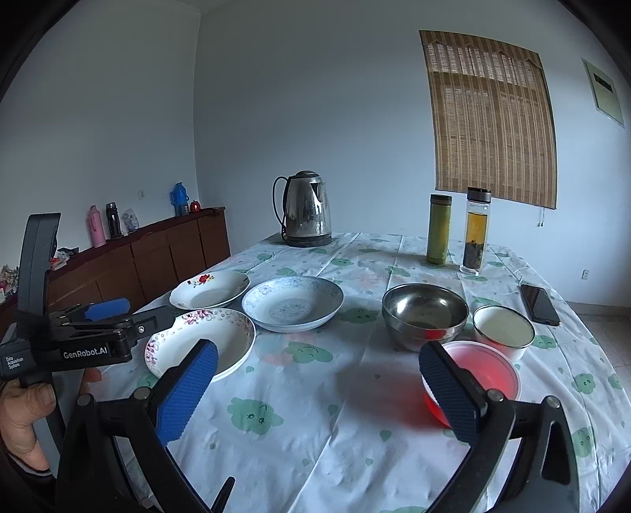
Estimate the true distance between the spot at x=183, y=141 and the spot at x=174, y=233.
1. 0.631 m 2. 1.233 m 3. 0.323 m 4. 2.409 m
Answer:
2
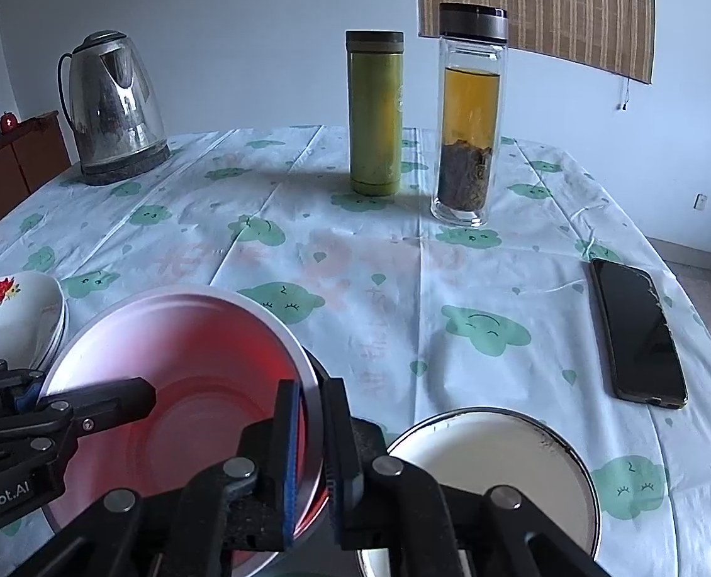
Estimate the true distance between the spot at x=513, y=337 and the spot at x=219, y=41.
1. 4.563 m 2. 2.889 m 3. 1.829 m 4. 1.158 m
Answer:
3
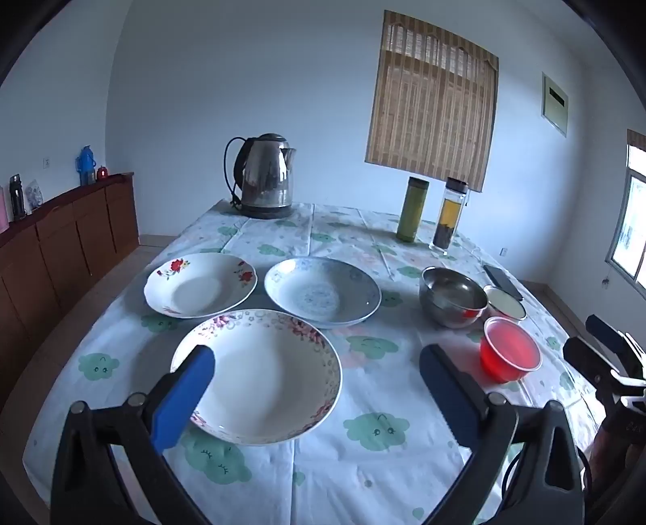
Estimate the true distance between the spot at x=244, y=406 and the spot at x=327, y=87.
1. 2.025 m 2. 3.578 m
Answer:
1
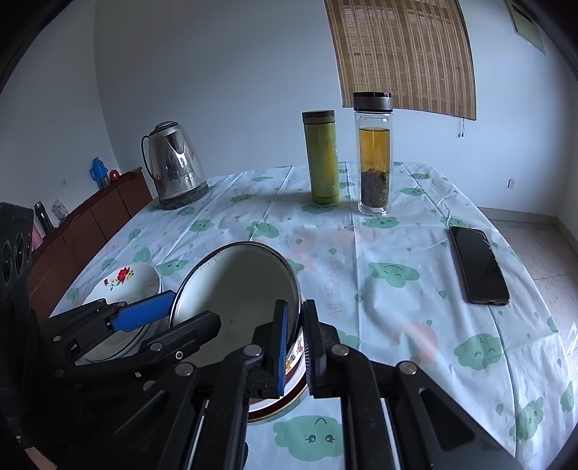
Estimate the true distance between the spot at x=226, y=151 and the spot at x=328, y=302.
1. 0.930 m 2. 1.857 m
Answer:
2
